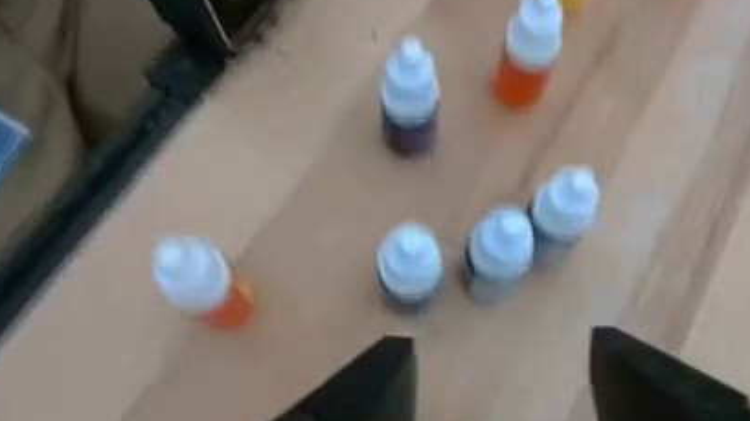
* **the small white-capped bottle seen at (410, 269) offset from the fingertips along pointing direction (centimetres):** 5
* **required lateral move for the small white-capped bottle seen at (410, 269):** left
